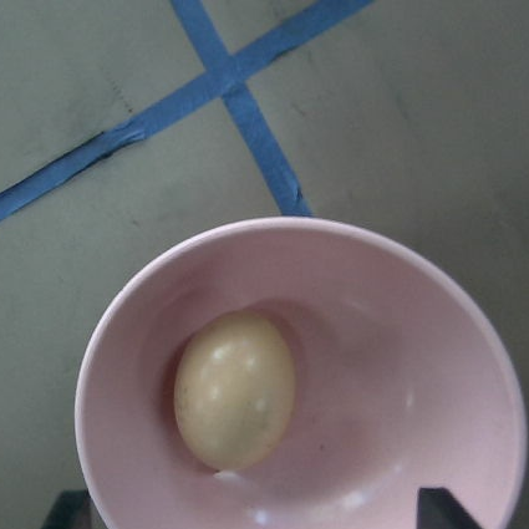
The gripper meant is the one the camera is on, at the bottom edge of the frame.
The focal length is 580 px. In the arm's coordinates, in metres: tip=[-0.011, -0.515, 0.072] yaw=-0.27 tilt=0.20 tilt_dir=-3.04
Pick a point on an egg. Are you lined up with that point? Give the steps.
Egg: pixel (234, 379)
Where the gripper would land: (263, 448)
Offset right in the image ≈ -0.010 m
Offset up in the image ≈ 0.024 m
Image right, in the arm's axes = (cos(yaw), sin(yaw)) = (cos(-0.27), sin(-0.27)) = (0.964, -0.267)
Image up, in the arm's axes = (-sin(yaw), cos(yaw)) = (0.267, 0.964)
Move = offset right × image right + offset up × image up = -0.010 × (0.964, -0.267) + 0.024 × (0.267, 0.964) = (-0.003, 0.026) m
New position = tip + move = (-0.011, -0.515) + (-0.003, 0.026) = (-0.014, -0.489) m
Length of the move = √((-0.003)² + 0.026²) = 0.026 m
Lined up (within 0.02 m)? 0.026 ≥ 0.02, so no
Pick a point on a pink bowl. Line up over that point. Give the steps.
Pink bowl: pixel (408, 395)
Where the gripper would land: (263, 448)
Offset right in the image ≈ 0.050 m
Offset up in the image ≈ 0.016 m
Image right, in the arm's axes = (cos(yaw), sin(yaw)) = (cos(-0.27), sin(-0.27)) = (0.964, -0.267)
Image up, in the arm's axes = (-sin(yaw), cos(yaw)) = (0.267, 0.964)
Move = offset right × image right + offset up × image up = 0.050 × (0.964, -0.267) + 0.016 × (0.267, 0.964) = (0.052, 0.002) m
New position = tip + move = (-0.011, -0.515) + (0.052, 0.002) = (0.041, -0.513) m
Length of the move = √(0.052² + 0.002²) = 0.052 m
Already lined up (within 0.02 m)? 0.052 ≥ 0.02, so no
